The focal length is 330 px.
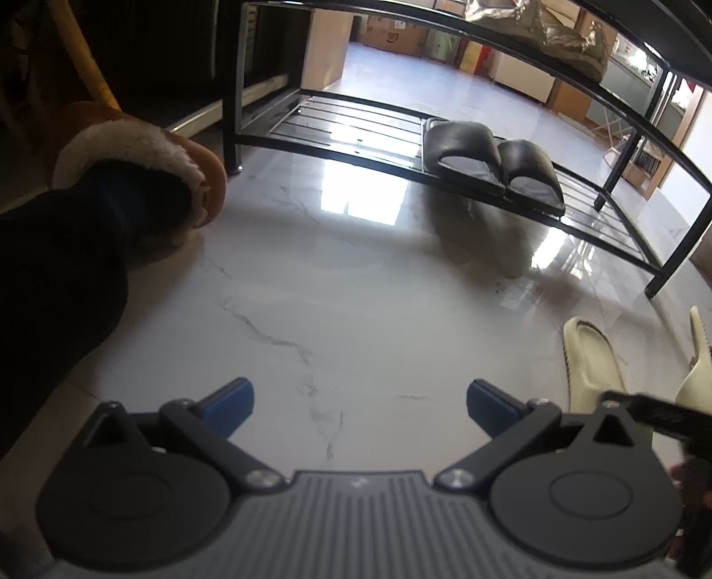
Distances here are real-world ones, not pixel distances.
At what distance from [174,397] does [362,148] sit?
501mm

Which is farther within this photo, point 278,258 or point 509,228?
point 509,228

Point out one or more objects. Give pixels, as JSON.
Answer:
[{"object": "dark-clad leg", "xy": [58, 276]}]

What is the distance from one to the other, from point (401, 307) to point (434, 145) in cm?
27.2

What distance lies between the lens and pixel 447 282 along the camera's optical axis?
352 mm

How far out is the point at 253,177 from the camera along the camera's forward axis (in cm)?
42.5

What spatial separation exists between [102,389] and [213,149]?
0.399 m

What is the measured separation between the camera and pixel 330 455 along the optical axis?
216 millimetres

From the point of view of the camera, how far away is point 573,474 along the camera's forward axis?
0.052 m

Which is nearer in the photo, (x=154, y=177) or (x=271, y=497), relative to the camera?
(x=271, y=497)

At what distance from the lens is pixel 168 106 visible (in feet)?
1.337

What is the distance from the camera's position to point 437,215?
43.8cm

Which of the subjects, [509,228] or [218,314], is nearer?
[218,314]

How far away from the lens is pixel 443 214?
1.455ft

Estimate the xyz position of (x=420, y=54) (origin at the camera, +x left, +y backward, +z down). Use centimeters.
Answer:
(-53.9, -218.9, -212.8)

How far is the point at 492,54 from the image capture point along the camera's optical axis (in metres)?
2.041

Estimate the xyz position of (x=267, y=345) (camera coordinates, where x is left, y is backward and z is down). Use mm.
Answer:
(74, -264, 35)

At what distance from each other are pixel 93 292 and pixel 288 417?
0.548 feet
